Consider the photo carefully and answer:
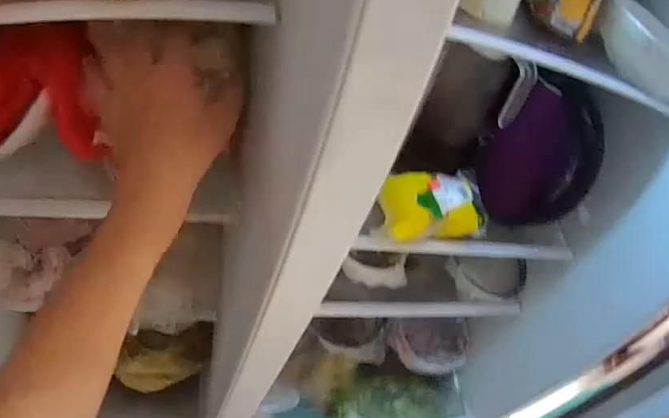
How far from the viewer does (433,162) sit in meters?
0.611

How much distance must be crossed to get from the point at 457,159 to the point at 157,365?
1.630 feet

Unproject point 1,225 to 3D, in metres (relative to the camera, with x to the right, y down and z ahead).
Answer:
(-0.405, 0.015, 0.511)

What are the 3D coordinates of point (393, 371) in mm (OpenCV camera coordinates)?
(128, 304, 928)

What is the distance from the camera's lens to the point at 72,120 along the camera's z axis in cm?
36.3

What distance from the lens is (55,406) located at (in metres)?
0.222

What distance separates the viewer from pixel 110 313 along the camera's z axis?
0.266 m

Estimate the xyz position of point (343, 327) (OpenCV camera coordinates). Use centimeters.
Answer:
(2.1, 20.9, 88.2)

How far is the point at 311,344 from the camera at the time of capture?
94.5 cm

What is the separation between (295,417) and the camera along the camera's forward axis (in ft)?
3.094

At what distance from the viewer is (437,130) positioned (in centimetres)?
58.1

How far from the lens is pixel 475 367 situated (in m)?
0.842

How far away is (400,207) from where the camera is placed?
0.545 m
